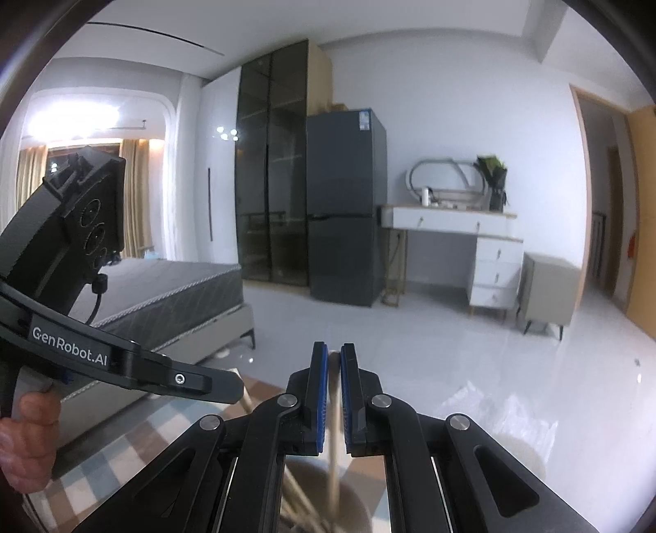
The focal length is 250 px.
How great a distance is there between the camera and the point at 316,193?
166.5 centimetres

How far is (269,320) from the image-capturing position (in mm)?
1578

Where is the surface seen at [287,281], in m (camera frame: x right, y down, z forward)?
(-0.398, -0.023, 2.117)

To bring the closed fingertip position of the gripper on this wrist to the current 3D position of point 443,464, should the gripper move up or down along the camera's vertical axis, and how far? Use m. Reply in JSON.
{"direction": "down", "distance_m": 0.019}

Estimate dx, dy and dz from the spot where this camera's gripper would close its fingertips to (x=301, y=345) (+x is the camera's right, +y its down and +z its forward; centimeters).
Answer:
(-17.0, 28.4, 116.5)

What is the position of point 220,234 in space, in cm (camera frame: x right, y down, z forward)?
(-112.4, -49.7, 228.7)

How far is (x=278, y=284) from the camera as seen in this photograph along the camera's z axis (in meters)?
2.148

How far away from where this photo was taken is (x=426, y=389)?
36.76 inches

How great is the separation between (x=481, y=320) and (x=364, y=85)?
85.60 inches

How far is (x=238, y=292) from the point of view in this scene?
1.129 meters

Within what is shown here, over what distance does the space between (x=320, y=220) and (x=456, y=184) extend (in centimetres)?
109.6

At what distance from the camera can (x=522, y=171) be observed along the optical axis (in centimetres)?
143.1

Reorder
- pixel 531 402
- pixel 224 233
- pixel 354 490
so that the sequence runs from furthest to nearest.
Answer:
pixel 224 233 > pixel 531 402 > pixel 354 490

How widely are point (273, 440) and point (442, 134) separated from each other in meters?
2.188

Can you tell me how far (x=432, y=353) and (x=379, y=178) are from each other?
1.195m

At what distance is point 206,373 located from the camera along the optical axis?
114 mm

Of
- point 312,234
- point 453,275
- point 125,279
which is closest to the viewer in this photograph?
point 125,279

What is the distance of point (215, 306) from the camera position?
3.303ft

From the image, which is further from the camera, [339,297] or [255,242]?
[255,242]

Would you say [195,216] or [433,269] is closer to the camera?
[433,269]

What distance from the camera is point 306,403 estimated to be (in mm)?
77

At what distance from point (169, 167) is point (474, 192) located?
2.967 m

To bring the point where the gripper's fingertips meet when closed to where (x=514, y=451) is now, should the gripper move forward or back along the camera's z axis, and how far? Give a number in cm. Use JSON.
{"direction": "forward", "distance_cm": 25.4}

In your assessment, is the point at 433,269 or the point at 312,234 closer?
the point at 312,234

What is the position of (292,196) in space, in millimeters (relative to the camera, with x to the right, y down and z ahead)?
(-320, -685, 1861)

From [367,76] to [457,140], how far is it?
1.004 metres

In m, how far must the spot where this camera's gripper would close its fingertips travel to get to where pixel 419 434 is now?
0.071
